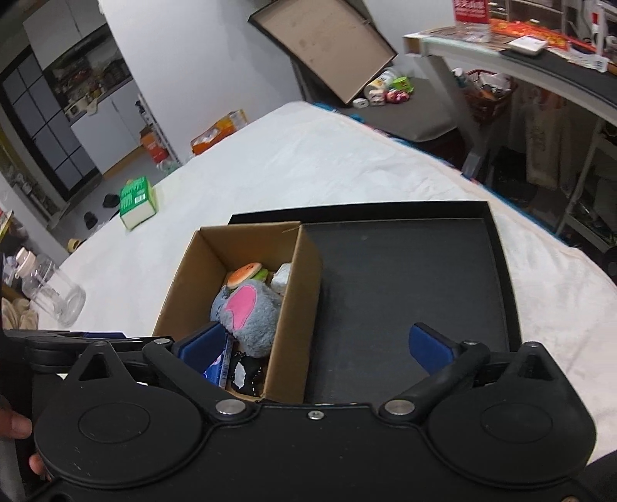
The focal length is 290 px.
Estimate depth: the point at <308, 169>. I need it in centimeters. 52.3 cm
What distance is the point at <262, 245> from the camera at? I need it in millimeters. 337 mm
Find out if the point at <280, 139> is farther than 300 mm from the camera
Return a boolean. True
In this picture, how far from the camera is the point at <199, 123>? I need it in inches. 54.1 in
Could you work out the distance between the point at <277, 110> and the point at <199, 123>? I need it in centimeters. 87.1 cm
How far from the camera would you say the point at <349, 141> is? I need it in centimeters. 54.1 cm
